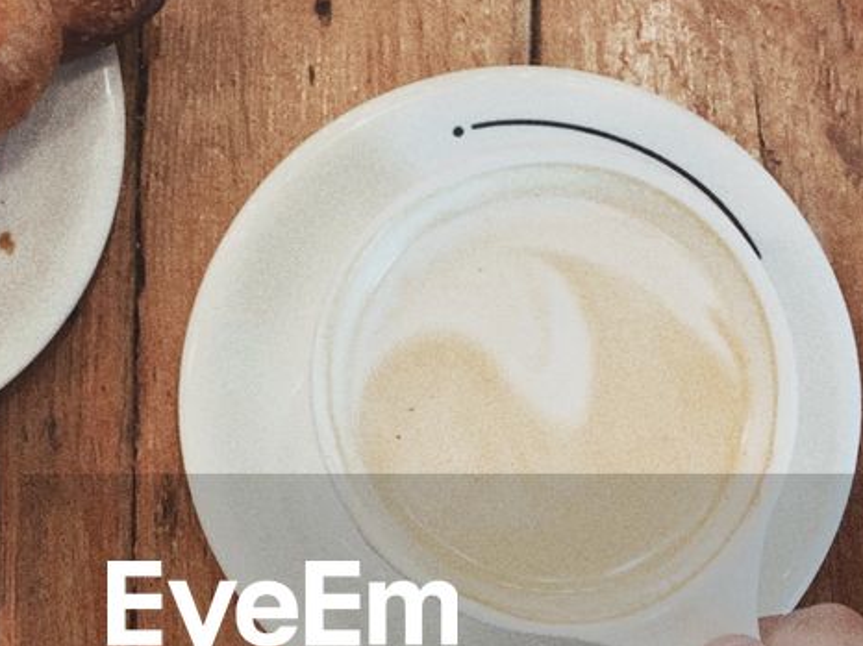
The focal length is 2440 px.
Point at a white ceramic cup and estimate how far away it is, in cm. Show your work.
Pixel: (700, 558)
Opposite edges: (369, 230), (758, 613)
Size in the image = √((758 - 369)² + (613 - 230)²) = 546 px
Real size ≈ 11.8 cm
Depth = focal length × real size / size in the image = 2440 × 11.8 / 546 = 52.7 cm
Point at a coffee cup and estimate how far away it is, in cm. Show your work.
Pixel: (563, 406)
Opposite edges: (393, 206), (752, 633)
Size in the image = √((752 - 393)² + (633 - 206)²) = 558 px
Real size ≈ 12.1 cm
Depth = focal length × real size / size in the image = 2440 × 12.1 / 558 = 52.9 cm
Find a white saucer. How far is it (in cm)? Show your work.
Pixel: (278, 334)
Opposite edges: (241, 580), (715, 130)
Size in the image = √((715 - 241)² + (580 - 130)²) = 654 px
Real size ≈ 14.7 cm
Depth = focal length × real size / size in the image = 2440 × 14.7 / 654 = 54.8 cm
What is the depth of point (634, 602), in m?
0.529
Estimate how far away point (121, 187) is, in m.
0.579
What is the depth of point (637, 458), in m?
0.530
